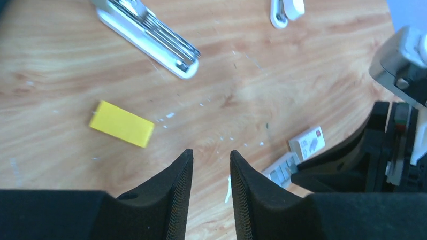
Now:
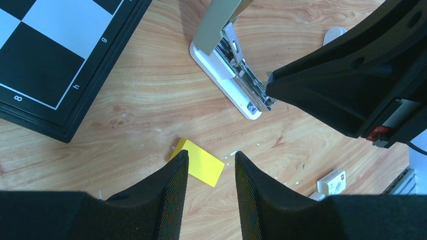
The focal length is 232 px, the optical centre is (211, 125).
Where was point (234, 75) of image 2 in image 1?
[142, 29]
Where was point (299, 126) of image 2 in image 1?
[254, 84]
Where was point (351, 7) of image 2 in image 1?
out of view
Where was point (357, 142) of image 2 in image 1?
[339, 97]
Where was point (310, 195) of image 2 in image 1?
[281, 157]
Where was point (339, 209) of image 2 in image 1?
on the gripper
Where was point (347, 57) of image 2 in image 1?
moved
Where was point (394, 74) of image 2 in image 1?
moved
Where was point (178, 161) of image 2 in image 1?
on the gripper
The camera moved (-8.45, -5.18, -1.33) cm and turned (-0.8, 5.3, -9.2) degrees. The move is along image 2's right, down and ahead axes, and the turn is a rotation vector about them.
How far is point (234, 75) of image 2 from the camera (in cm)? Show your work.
In image 1: (142, 29)
Lens distortion: small
With the camera's turn undone = (142, 29) rotated by (0.8, -5.3, 9.2) degrees = (135, 10)
Disparity in x = 135 - 234 = -99 px
Pixels from centre = 135 - 211 = -76 px
Depth = (focal length · move right - pixels from centre · move ahead) / disparity = (232 · (-8.45) - (-76) · (-1.33)) / (-99) = (-1960.4 - 101.08) / (-99) = -2061.48 / (-99) = 20.8 cm
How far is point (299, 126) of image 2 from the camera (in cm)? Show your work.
In image 1: (254, 84)
Lens distortion: small
With the camera's turn undone = (254, 84) rotated by (0.8, -5.3, 9.2) degrees = (238, 87)
Disparity in x = 238 - 299 = -61 px
Pixels from centre = 238 - 211 = 27 px
Depth = (focal length · move right - pixels from centre · move ahead) / disparity = (232 · (-8.45) - 27 · (-1.33)) / (-61) = (-1960.4 - (-35.91)) / (-61) = -1924.49 / (-61) = 31.5 cm
